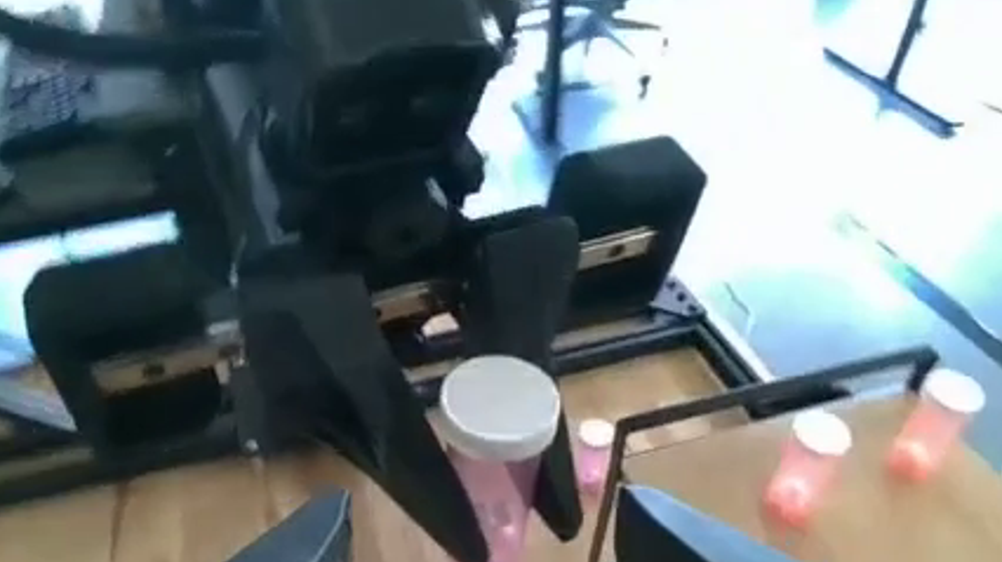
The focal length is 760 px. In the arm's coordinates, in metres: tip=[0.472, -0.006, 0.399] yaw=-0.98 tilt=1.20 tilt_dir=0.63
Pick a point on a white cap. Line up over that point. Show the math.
White cap: pixel (499, 398)
Where the gripper would land: below the picture
Error right in the picture ≈ 0.003 m
Error up in the picture ≈ 0.049 m
Picture right, in the arm's axes = (cos(yaw), sin(yaw)) = (cos(-0.98), sin(-0.98)) = (0.557, -0.830)
Picture up, in the arm's axes = (-sin(yaw), cos(yaw)) = (0.830, 0.557)
Move = error right × picture right + error up × picture up = 0.003 × (0.557, -0.830) + 0.049 × (0.830, 0.557) = (0.042, 0.025) m
Goal = tip + move = (0.472, -0.006) + (0.042, 0.025) = (0.514, 0.019) m
Length of the move = √(0.042² + 0.025²) = 0.049 m
Lined up before moving (within 0.02 m)? 0.049 ≥ 0.02, so no
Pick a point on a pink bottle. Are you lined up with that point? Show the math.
Pink bottle: pixel (951, 405)
Where the gripper would land: below the picture
Error right in the picture ≈ 0.237 m
Error up in the picture ≈ 0.208 m
Picture right, in the arm's axes = (cos(yaw), sin(yaw)) = (cos(-0.98), sin(-0.98)) = (0.557, -0.830)
Picture up, in the arm's axes = (-sin(yaw), cos(yaw)) = (0.830, 0.557)
Move = error right × picture right + error up × picture up = 0.237 × (0.557, -0.830) + 0.208 × (0.830, 0.557) = (0.305, -0.081) m
Goal = tip + move = (0.472, -0.006) + (0.305, -0.081) = (0.777, -0.087) m
Length of the move = √(0.305² + (-0.081)²) = 0.316 m
Lined up (within 0.02 m)? 0.316 ≥ 0.02, so no
